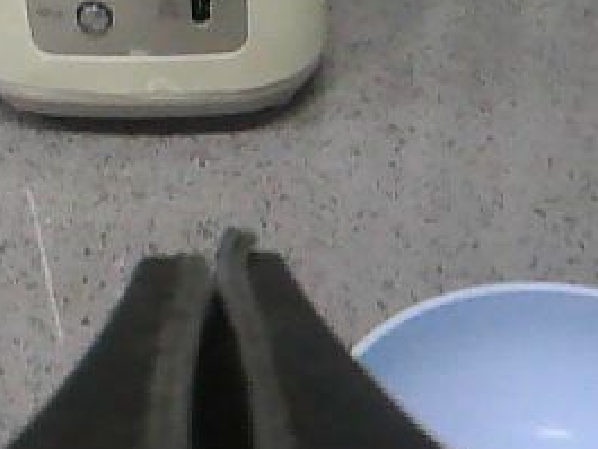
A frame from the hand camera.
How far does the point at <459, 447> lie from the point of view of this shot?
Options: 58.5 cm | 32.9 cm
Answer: 32.9 cm
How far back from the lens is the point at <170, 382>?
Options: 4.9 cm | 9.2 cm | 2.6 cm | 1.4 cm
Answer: 9.2 cm
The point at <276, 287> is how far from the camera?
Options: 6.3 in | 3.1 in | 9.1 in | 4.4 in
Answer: 4.4 in
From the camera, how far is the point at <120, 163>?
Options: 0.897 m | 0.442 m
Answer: 0.442 m
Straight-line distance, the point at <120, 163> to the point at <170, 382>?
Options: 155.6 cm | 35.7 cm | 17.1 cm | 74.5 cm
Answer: 35.7 cm
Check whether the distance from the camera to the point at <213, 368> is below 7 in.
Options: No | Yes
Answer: Yes
